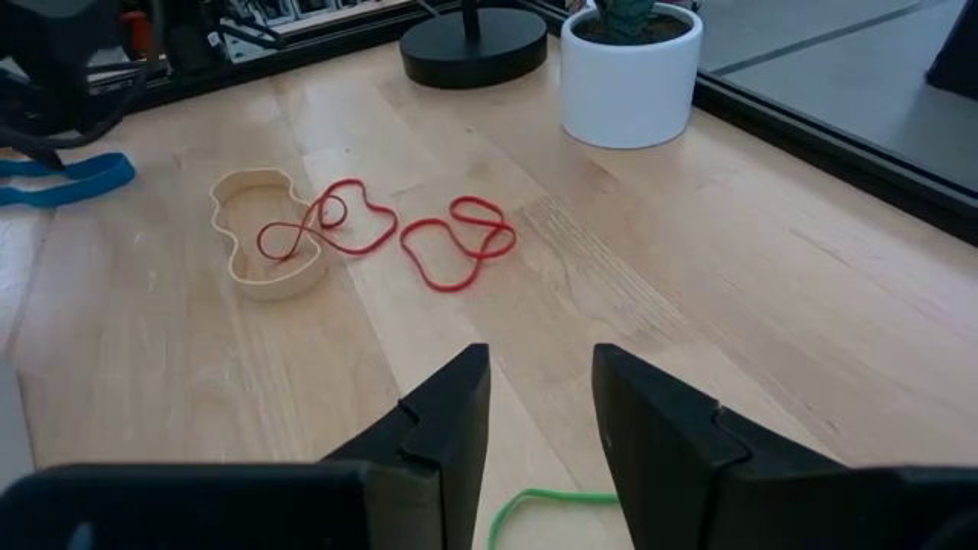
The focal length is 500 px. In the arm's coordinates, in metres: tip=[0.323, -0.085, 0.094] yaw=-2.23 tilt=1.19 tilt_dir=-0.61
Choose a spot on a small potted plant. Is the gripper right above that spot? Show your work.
Small potted plant: at (630, 38)
Going straight down, the gripper lands at: (556, 541)
Offset right in the picture ≈ 0.082 m
Offset up in the picture ≈ 0.296 m
Picture right, in the arm's axes = (cos(yaw), sin(yaw)) = (cos(-2.23), sin(-2.23)) = (-0.612, -0.790)
Picture up, in the arm's axes = (-sin(yaw), cos(yaw)) = (0.790, -0.612)
Move = offset right * picture right + offset up * picture up = 0.082 * (-0.612, -0.790) + 0.296 * (0.790, -0.612) = (0.184, -0.246) m
New position = tip + move = (0.323, -0.085) + (0.184, -0.246) = (0.507, -0.331) m
Length of the move = sqrt(0.184^2 + (-0.246)^2) = 0.307 m
Lined up (within 0.02 m)? 0.307 >= 0.02, so no
